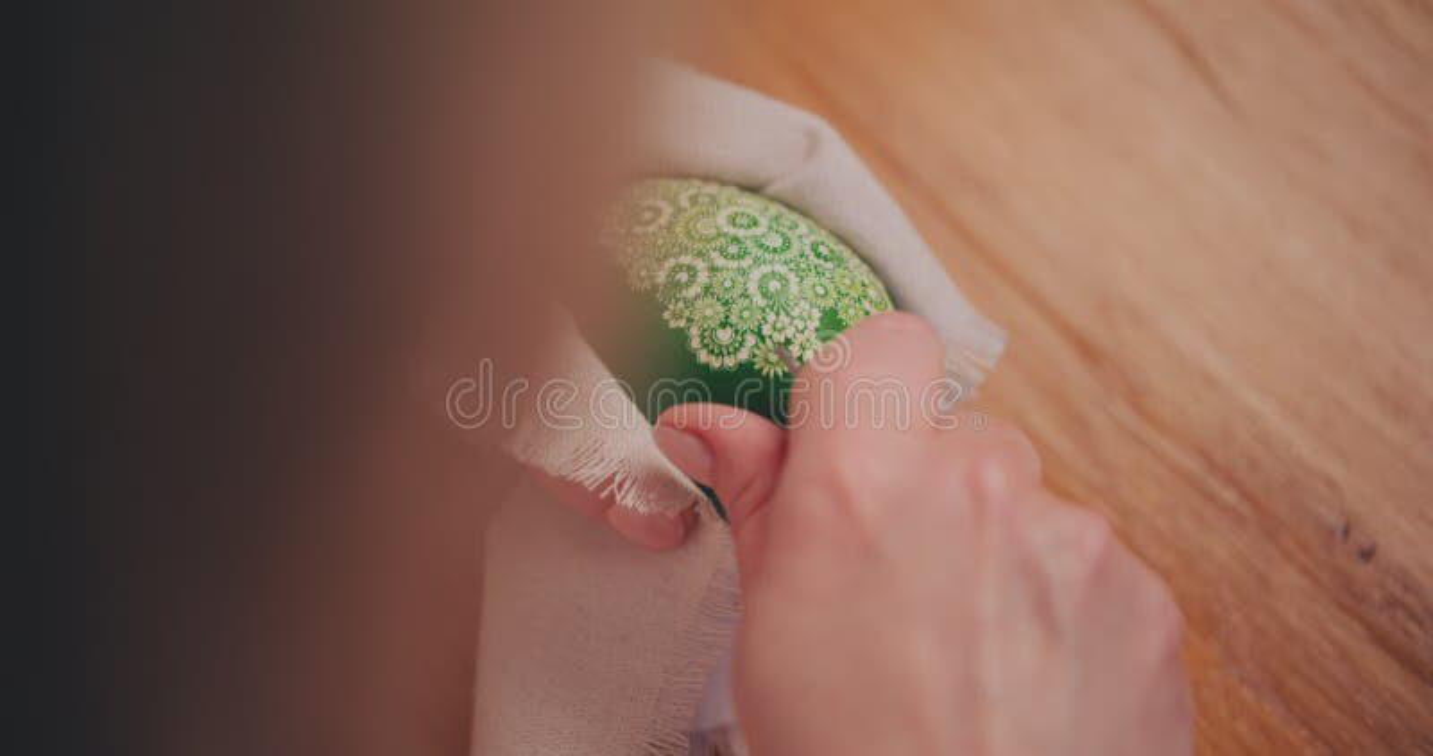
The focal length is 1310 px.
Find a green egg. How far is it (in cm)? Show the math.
Pixel: (724, 294)
Endpoints: (613, 287), (892, 305)
Span in pixels = √((892 − 613)² + (305 − 287)²) = 280 px
Actual span ≈ 5.5 cm
Depth = focal length × actual span ÷ span in pixels = 1310 × 5.5 ÷ 280 = 25.7 cm
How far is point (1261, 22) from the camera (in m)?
0.356
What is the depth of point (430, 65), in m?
0.092
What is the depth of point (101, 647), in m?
0.095
